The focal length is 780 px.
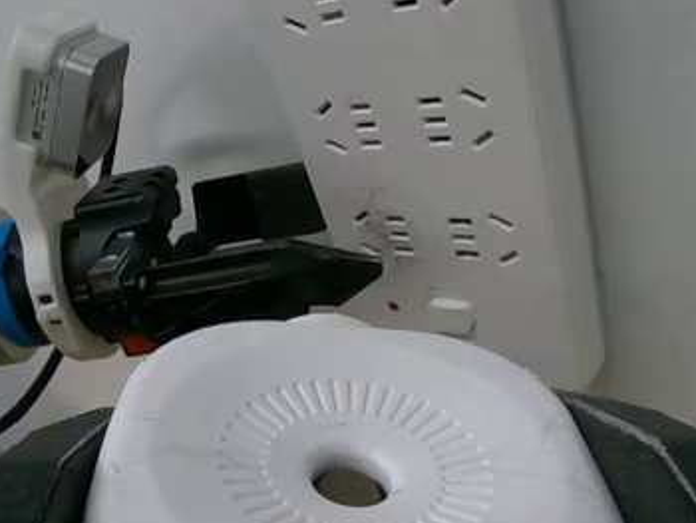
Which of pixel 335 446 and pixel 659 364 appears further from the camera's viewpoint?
pixel 659 364

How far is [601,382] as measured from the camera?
301 mm

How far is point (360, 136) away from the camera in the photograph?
0.266m

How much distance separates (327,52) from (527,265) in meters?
0.094

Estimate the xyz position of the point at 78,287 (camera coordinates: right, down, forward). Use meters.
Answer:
(-0.094, 0.009, 0.265)

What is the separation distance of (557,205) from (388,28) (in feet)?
0.239

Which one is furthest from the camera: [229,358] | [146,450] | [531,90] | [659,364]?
[659,364]

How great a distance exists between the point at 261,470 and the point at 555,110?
179mm

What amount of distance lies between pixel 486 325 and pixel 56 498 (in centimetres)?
23.1

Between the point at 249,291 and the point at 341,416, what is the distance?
168 millimetres

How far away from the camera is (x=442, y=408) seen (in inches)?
3.71

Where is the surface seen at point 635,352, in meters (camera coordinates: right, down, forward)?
(0.102, 0.033, 0.286)

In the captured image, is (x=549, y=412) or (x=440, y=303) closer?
(x=549, y=412)

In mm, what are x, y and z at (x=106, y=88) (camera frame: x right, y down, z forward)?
(-82, -58, 263)

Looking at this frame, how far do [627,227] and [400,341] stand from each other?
0.177 meters

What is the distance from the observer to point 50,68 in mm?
241

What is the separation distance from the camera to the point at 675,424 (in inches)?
3.17

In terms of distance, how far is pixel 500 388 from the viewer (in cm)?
9.7

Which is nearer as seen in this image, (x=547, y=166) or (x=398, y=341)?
(x=398, y=341)

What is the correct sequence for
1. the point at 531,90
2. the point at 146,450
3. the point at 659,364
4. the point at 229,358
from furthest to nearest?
the point at 659,364 → the point at 531,90 → the point at 229,358 → the point at 146,450

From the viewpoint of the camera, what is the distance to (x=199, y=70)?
328mm

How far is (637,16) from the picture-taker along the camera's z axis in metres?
0.228

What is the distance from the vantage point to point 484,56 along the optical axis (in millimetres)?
226
